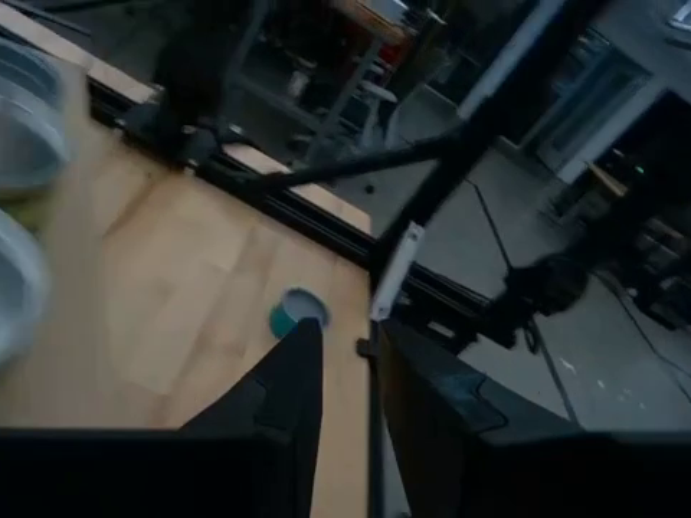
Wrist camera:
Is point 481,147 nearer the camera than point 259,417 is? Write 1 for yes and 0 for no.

0

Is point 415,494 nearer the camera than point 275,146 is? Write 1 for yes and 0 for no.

1

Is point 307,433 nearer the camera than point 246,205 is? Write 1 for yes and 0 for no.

1

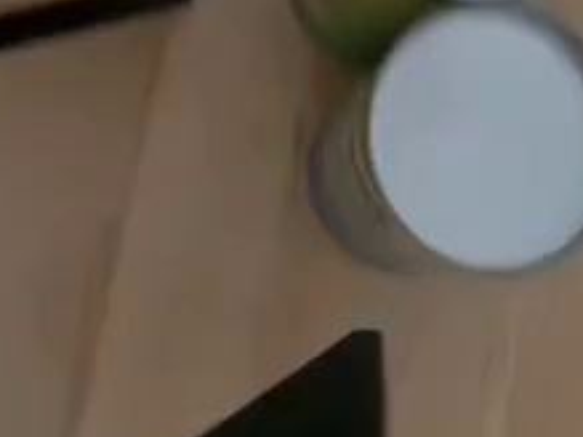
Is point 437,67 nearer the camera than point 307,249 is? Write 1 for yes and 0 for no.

1

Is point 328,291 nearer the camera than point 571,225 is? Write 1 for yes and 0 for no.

0

